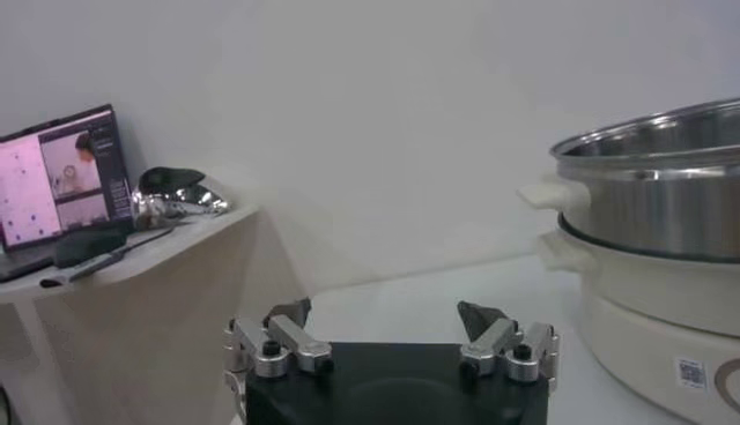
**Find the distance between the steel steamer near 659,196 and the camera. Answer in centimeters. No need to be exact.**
26 cm.

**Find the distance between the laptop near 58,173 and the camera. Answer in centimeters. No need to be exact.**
82 cm.

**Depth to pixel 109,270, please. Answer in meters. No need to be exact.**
0.45 m.

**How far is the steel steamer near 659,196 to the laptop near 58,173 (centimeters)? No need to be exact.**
104 cm.

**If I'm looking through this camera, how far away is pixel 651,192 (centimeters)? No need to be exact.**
26 cm.

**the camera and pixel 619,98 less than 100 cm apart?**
Yes.

